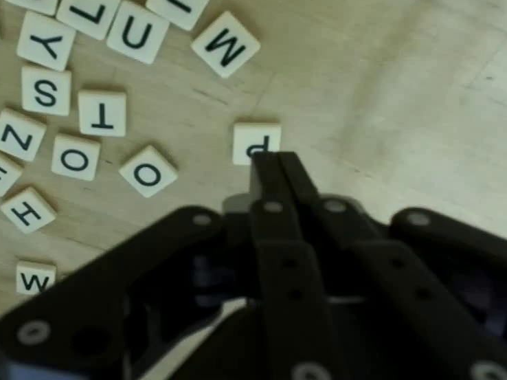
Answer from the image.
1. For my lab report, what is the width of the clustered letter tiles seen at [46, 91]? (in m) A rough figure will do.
0.02 meters
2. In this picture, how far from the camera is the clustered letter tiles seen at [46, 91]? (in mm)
196 millimeters
